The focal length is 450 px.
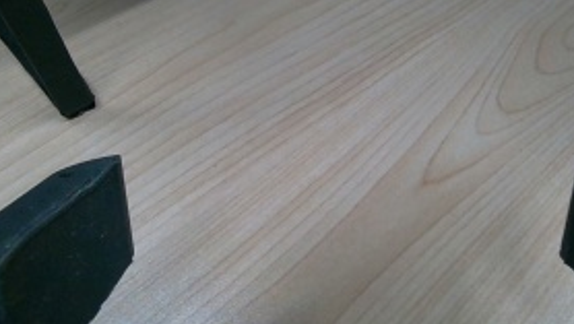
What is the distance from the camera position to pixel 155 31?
148 millimetres

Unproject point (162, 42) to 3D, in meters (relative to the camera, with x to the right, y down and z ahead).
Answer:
(-0.040, -0.038, 0.143)

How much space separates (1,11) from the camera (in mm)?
97

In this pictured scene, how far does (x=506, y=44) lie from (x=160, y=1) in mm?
117

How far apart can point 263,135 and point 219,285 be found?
0.131ft

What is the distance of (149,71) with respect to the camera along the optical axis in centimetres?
13.4

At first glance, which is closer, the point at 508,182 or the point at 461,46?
the point at 508,182

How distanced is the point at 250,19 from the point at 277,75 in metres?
0.032

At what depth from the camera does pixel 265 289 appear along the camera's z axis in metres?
0.085

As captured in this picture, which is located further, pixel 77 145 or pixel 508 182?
pixel 77 145

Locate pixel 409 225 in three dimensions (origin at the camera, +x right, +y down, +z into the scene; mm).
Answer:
(25, 13, 91)

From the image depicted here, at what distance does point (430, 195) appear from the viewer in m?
0.095

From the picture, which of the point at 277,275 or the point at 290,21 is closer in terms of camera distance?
the point at 277,275

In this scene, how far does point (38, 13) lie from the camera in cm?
10.2

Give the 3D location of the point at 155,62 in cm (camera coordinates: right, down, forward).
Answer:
(-4.0, -3.0, 13.6)

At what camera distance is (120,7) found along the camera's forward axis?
0.161m

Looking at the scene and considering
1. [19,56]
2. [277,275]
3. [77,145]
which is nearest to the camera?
[277,275]

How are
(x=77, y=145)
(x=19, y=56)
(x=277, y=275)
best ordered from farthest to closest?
(x=19, y=56), (x=77, y=145), (x=277, y=275)

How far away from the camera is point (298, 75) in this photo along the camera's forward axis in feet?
0.413

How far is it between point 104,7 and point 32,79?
0.136ft

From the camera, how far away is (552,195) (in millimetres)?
92

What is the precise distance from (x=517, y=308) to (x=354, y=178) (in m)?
0.040

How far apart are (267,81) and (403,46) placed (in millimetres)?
42
